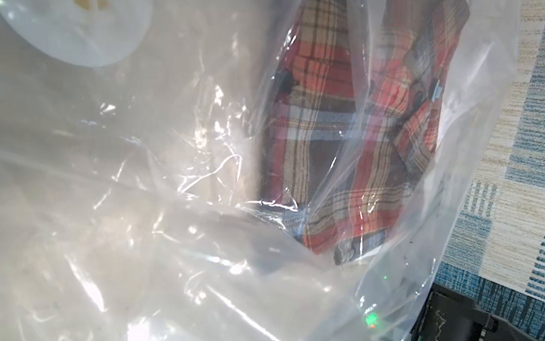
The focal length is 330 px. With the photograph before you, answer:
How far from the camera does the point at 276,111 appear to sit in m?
0.209

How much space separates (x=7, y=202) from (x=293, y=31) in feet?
0.494

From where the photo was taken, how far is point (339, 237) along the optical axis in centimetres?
29.1

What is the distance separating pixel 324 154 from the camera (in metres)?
0.245

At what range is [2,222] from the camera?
0.435 ft

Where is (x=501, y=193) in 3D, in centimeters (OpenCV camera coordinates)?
(43.2, 4.1, 57.8)

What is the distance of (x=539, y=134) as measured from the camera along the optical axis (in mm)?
522

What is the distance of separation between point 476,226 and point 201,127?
0.640 meters

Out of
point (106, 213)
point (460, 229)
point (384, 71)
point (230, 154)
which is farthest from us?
point (460, 229)

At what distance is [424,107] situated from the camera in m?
0.308

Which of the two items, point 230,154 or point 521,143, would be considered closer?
point 230,154

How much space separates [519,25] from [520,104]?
0.116 meters

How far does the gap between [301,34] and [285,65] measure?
18mm

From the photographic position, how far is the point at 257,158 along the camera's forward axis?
0.213 metres

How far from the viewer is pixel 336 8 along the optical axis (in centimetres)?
20.0

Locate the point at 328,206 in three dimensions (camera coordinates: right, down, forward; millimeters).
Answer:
(47, 29, 269)

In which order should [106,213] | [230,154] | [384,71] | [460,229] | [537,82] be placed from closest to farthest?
[106,213], [230,154], [384,71], [537,82], [460,229]

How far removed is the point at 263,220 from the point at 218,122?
0.075 m

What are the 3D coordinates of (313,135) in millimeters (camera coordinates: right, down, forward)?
(29, -22, 231)

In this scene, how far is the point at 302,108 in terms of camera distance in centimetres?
21.6

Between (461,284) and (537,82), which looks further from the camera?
(461,284)

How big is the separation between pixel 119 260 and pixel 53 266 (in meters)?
0.028

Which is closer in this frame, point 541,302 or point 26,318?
point 26,318
